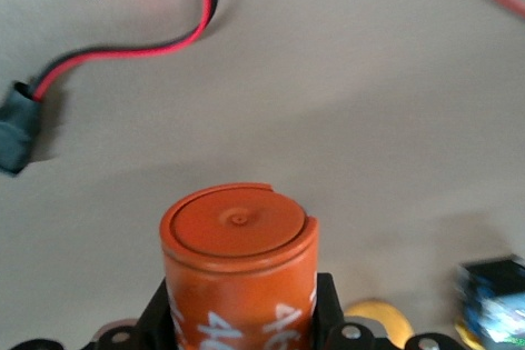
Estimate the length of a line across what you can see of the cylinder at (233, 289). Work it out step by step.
Real size ≈ 4.0 cm
Edges: (167, 289), (316, 289)
Size in the image = 316 − 167 = 149 px
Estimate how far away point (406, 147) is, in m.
0.201
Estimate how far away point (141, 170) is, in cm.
19.3
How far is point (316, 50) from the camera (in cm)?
17.9
